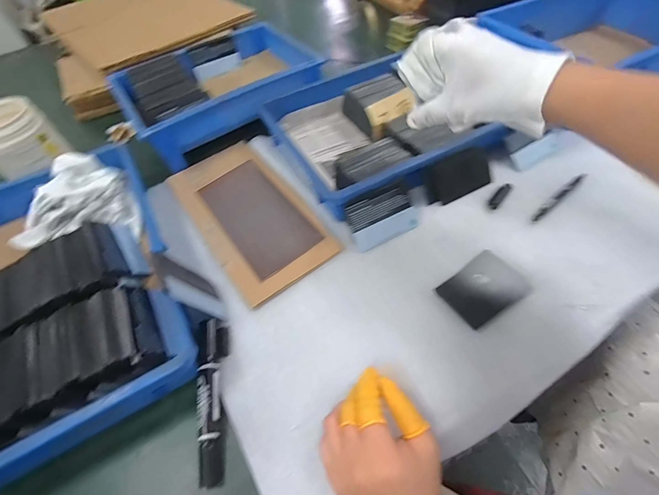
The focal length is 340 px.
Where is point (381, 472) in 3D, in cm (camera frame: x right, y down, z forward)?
(3.6, 15.6, 23.3)

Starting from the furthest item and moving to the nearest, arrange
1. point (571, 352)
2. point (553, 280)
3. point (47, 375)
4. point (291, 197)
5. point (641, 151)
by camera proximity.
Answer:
point (291, 197)
point (553, 280)
point (571, 352)
point (47, 375)
point (641, 151)

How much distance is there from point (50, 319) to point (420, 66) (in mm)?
424

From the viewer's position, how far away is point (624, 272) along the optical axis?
0.37m

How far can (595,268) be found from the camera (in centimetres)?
37.2

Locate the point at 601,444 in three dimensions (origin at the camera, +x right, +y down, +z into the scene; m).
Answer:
(0.336, 0.244, 0.416)

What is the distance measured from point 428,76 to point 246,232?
27.0 cm

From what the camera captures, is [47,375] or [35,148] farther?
[35,148]

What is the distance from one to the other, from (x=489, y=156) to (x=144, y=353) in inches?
18.33

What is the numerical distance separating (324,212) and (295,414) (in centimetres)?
24.1

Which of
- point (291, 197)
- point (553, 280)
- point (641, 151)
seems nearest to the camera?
point (641, 151)

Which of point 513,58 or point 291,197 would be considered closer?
point 513,58

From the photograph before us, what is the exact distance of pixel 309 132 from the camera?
1.792ft

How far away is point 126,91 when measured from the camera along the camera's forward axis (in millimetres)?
509

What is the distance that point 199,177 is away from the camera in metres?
0.49

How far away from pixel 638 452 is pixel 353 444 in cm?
38.4

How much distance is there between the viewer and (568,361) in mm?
323

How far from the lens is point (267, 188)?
0.48m

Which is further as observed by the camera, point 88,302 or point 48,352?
point 88,302

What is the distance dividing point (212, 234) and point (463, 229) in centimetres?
31.5

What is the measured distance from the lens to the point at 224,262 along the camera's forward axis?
40.1 centimetres

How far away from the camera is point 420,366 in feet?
1.07

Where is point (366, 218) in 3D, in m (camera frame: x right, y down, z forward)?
(0.045, -0.035, 0.405)
